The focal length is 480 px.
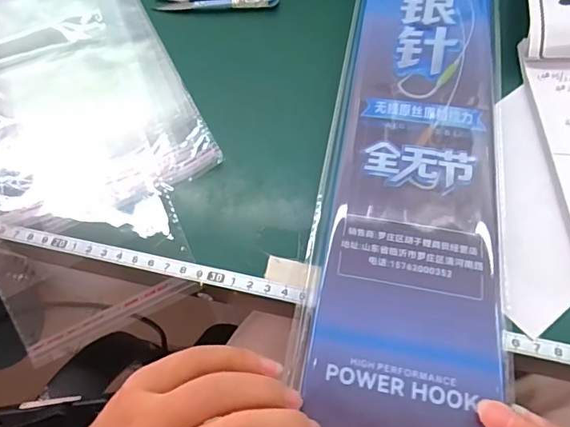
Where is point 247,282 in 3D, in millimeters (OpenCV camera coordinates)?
(-21, 39, 272)

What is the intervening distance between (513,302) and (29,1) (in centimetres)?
42.3

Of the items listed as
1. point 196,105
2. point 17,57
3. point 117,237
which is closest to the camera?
point 117,237

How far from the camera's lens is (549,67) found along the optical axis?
13.33 inches

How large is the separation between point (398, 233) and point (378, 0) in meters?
0.195

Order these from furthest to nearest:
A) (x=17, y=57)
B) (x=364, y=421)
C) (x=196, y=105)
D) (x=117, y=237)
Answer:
(x=17, y=57), (x=196, y=105), (x=117, y=237), (x=364, y=421)

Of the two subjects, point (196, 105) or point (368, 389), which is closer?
point (368, 389)

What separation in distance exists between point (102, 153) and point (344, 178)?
0.530 feet

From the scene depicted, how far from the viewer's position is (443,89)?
0.311 m

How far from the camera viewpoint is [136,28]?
376 mm

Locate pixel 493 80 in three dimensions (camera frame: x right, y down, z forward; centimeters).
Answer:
(13.5, -8.7, 31.9)

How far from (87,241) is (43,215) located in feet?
0.122

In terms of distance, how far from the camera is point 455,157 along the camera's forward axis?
0.282 metres

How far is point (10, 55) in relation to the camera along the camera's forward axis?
365mm

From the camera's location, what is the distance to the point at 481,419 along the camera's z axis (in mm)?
214

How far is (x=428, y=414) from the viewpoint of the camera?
21.9 centimetres

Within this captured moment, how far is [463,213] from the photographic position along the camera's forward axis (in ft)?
0.869

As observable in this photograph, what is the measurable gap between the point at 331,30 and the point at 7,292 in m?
0.302

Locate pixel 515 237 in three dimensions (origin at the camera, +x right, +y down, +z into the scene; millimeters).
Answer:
(126, 13, 273)

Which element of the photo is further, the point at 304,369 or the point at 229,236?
the point at 229,236

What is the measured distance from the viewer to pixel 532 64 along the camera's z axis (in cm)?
33.7

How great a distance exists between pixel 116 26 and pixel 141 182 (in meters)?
0.157

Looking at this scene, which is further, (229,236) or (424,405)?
(229,236)
